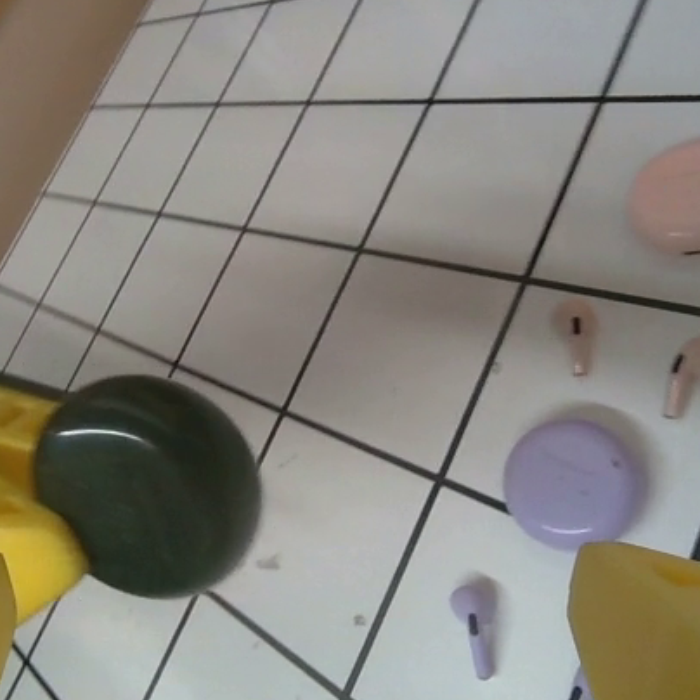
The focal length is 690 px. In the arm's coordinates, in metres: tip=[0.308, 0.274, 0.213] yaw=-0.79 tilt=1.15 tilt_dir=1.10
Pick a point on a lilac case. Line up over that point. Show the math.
Lilac case: at (574, 484)
Spot straight below the gripper: (633, 697)
Error right in the image: about 0.004 m
Error up in the image: about 0.066 m
Image right, in the arm's axes = (cos(yaw), sin(yaw)) = (cos(-0.79), sin(-0.79)) = (0.704, -0.710)
Image up, in the arm's axes = (-sin(yaw), cos(yaw)) = (0.710, 0.704)
Move = error right * image right + error up * image up = 0.004 * (0.704, -0.710) + 0.066 * (0.710, 0.704) = (0.050, 0.044) m
Goal = tip + move = (0.308, 0.274) + (0.050, 0.044) = (0.358, 0.318) m
Distance to move = sqrt(0.050^2 + 0.044^2) = 0.067 m
Lined up already (within 0.02 m)? 0.067 >= 0.02, so no
